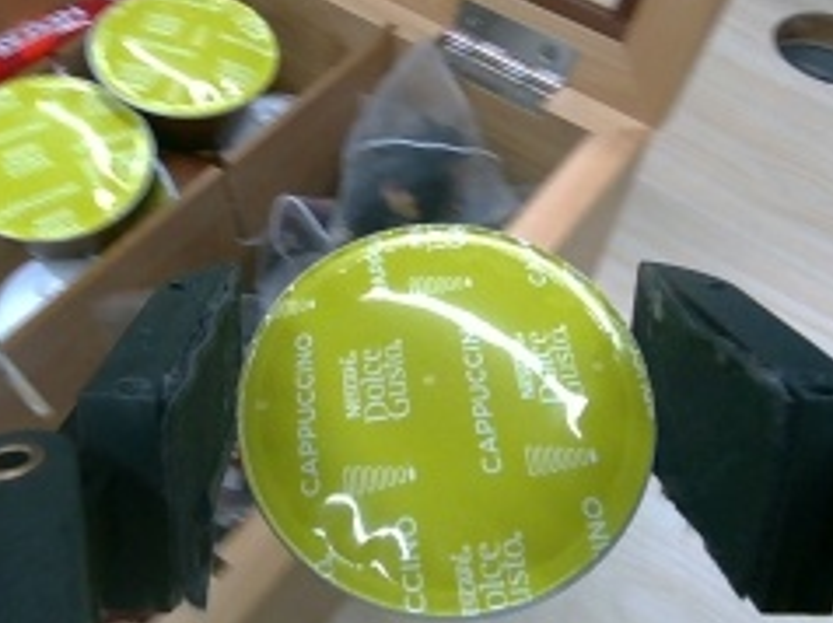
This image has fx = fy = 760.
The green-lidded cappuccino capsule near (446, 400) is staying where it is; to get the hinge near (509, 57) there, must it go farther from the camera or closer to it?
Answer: Closer.
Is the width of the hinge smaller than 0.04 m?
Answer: Yep.
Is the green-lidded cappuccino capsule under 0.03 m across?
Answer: Nope.
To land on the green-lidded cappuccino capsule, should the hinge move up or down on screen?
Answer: Down.
